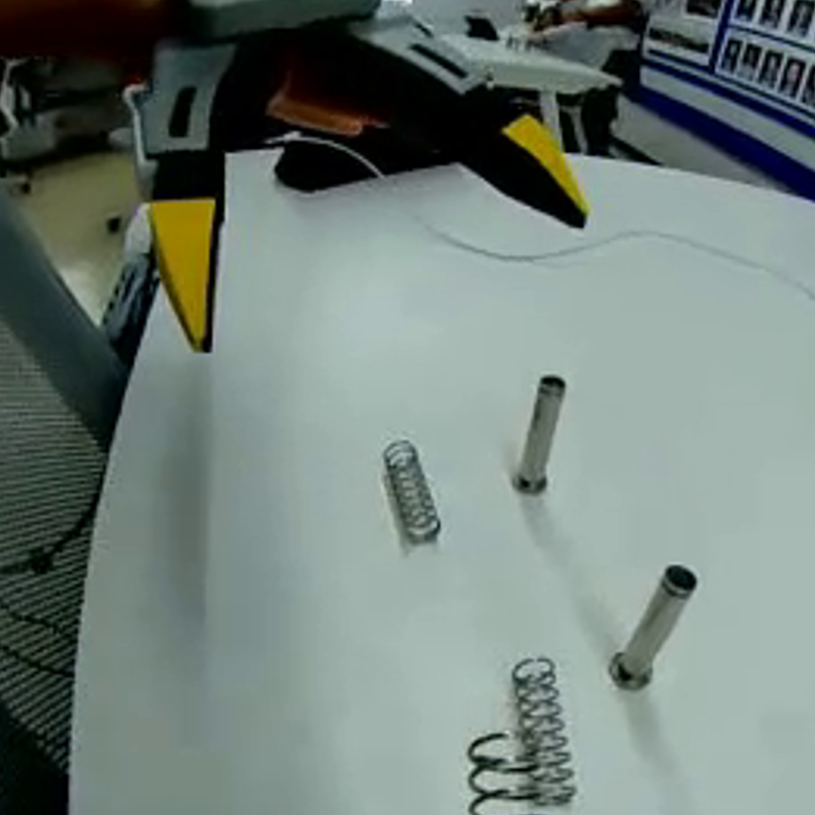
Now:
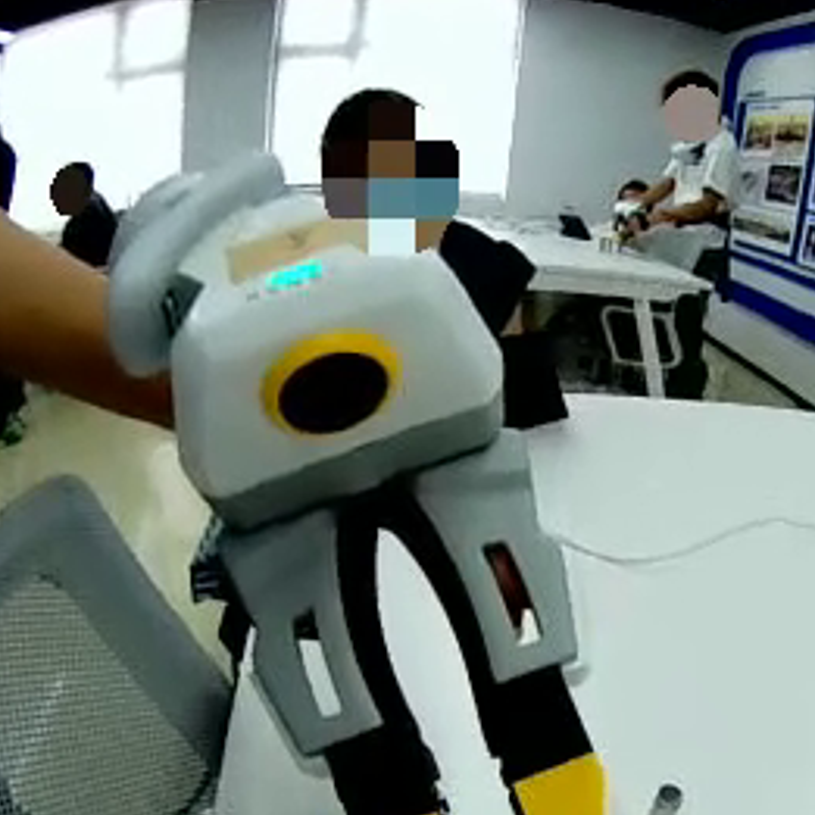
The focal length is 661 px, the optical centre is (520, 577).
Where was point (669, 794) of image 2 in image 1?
[553, 384]
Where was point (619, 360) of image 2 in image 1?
hidden
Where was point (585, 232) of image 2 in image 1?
[493, 33]
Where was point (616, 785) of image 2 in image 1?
[502, 423]
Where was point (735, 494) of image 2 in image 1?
[627, 224]
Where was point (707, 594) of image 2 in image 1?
[595, 290]
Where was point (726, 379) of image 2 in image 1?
hidden
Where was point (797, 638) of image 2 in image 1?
[685, 329]
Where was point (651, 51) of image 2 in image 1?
out of view
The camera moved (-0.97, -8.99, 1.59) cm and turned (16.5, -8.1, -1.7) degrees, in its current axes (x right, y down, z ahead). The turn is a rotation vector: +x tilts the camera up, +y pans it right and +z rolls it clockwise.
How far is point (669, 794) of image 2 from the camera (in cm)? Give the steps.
In image 1: (553, 384)
Lens distortion: too large to triangulate
Depth by eye ≈ 26.1 cm
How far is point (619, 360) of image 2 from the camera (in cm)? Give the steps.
In image 1: hidden, so can't triangulate
Depth by eye ≈ 242.6 cm
